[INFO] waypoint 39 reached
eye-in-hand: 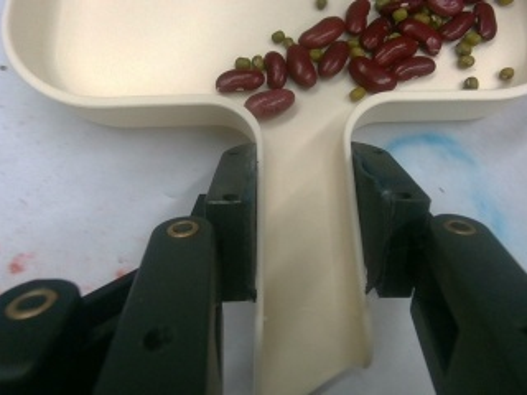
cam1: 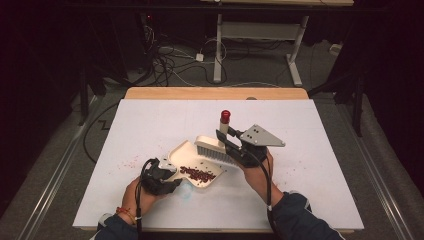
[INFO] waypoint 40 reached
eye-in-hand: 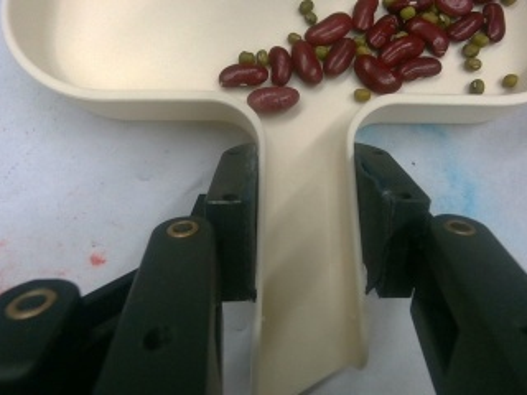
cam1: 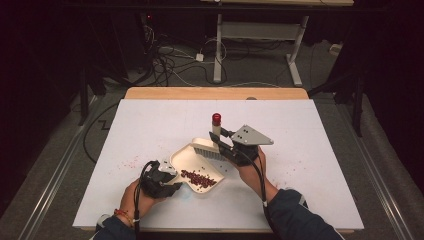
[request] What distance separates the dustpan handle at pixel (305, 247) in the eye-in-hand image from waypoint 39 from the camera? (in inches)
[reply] roughly 3.9 inches
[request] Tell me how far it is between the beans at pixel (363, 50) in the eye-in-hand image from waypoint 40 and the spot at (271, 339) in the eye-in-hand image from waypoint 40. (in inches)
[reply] roughly 3.6 inches
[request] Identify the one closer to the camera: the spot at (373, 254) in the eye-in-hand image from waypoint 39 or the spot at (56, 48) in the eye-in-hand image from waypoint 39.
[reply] the spot at (373, 254) in the eye-in-hand image from waypoint 39
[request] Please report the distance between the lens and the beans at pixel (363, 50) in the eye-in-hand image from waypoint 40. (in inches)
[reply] roughly 4.4 inches
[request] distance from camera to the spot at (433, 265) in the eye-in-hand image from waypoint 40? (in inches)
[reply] roughly 2.4 inches
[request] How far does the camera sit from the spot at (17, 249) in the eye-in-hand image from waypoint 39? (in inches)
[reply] roughly 4.6 inches
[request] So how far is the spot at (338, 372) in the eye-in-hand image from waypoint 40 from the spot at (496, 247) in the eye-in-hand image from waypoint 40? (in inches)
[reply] roughly 2.1 inches
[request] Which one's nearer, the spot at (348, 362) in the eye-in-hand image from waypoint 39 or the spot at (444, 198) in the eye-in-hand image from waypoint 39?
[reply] the spot at (348, 362) in the eye-in-hand image from waypoint 39
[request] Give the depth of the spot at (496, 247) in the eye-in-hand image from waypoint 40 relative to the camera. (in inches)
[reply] roughly 2.3 inches
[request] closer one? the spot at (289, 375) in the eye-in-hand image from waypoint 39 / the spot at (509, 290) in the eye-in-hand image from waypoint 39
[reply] the spot at (509, 290) in the eye-in-hand image from waypoint 39
